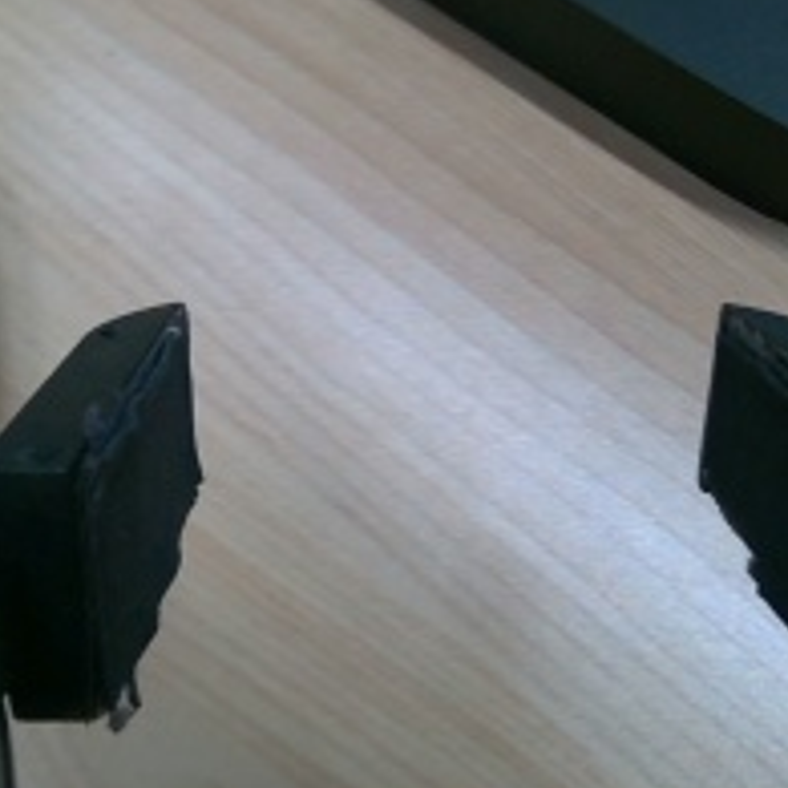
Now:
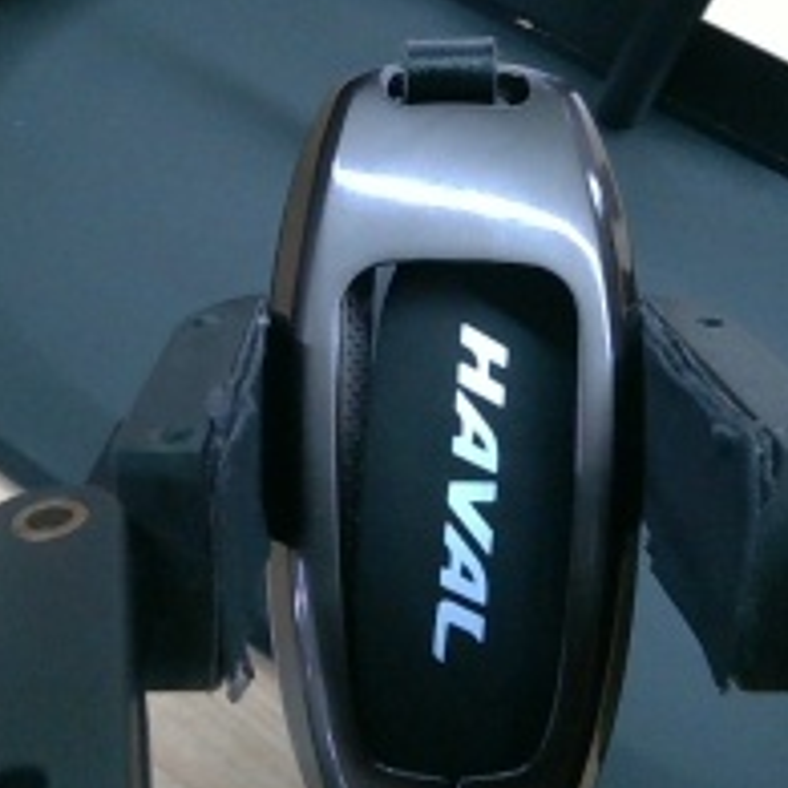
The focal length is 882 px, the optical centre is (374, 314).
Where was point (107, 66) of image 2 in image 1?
out of view
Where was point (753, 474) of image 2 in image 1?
on the gripper
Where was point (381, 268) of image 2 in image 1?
moved
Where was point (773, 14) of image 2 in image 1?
out of view
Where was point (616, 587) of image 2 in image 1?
on the gripper
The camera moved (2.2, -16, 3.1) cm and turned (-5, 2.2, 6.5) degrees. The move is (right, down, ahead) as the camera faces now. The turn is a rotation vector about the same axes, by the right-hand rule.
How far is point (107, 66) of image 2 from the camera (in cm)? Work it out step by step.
In image 1: out of view, so can't triangulate
Depth by eye ≈ 21.7 cm
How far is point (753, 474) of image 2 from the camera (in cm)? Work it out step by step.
In image 1: it moves with the camera, so can't triangulate
Depth by eye ≈ 6.8 cm
